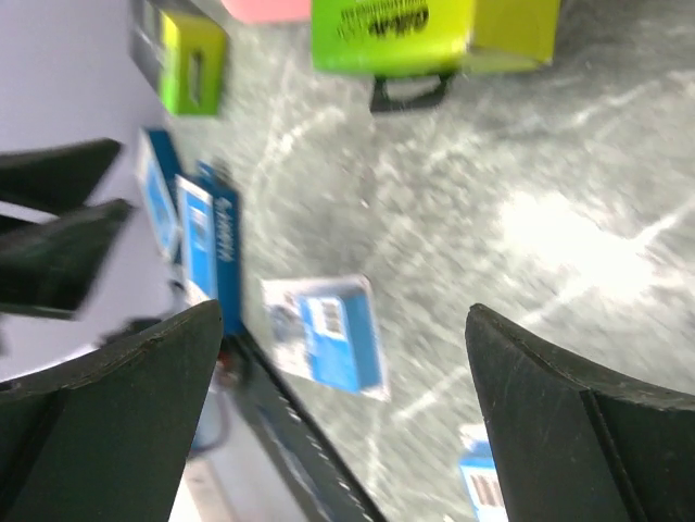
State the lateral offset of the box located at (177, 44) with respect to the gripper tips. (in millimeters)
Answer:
Left by 184 millimeters.
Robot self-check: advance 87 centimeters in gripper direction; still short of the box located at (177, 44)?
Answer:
No.
